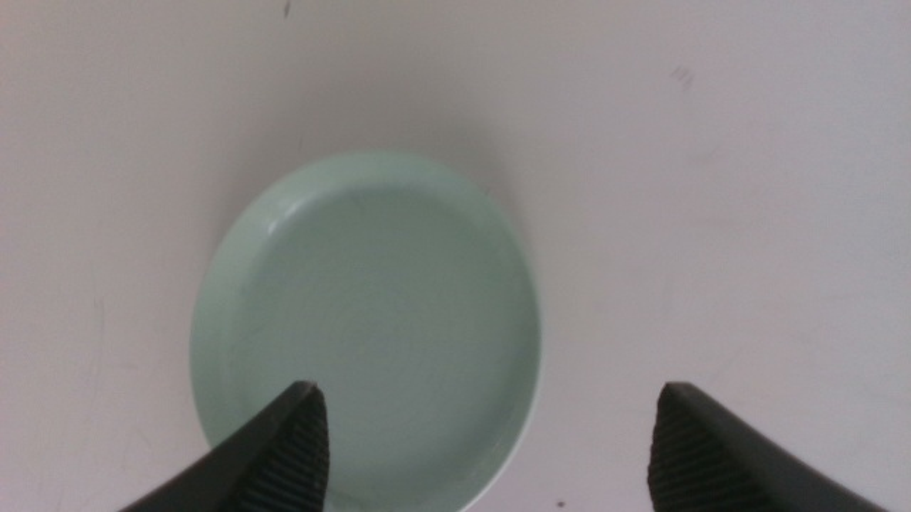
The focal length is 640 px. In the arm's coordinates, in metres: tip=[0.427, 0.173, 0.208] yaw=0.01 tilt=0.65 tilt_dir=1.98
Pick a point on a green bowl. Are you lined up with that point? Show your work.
Green bowl: pixel (367, 327)
Spot straight below the gripper: (588, 423)
Error right in the picture ≈ -0.105 m
Error up in the picture ≈ 0.046 m
Picture right, in the arm's axes = (cos(yaw), sin(yaw)) = (cos(0.01), sin(0.01)) = (1.000, 0.010)
Picture up, in the arm's axes = (-sin(yaw), cos(yaw)) = (-0.010, 1.000)
Move = error right × picture right + error up × picture up = -0.105 × (1.000, 0.010) + 0.046 × (-0.010, 1.000) = (-0.105, 0.045) m
New position = tip + move = (0.427, 0.173) + (-0.105, 0.045) = (0.322, 0.218) m
Length of the move = √((-0.105)² + 0.045²) = 0.114 m
Lined up (within 0.02 m)? 0.114 ≥ 0.02, so no
